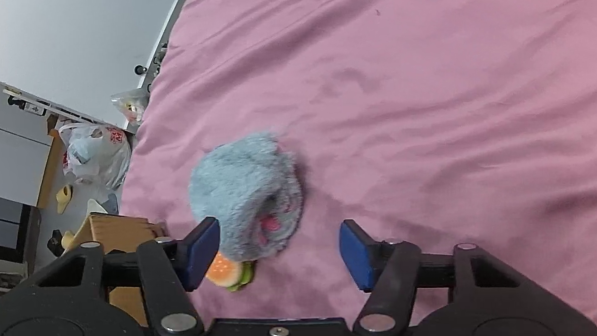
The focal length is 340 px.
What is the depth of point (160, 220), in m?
0.382
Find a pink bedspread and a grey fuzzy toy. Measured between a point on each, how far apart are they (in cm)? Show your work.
Pink bedspread: at (424, 21), depth ≈ 23.2 cm
Grey fuzzy toy: at (245, 183), depth ≈ 23.1 cm
Difference across the image ≈ 18.1 cm
Depth difference = 23.2 - 23.1 = 0.1 cm
Total distance = √(difference across the image² + depth difference²) = √(18.1² + 0.1²) = 18.1 cm
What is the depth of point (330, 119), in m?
0.267
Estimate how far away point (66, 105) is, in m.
1.114
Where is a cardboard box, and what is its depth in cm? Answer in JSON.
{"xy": [116, 232], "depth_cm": 32.1}
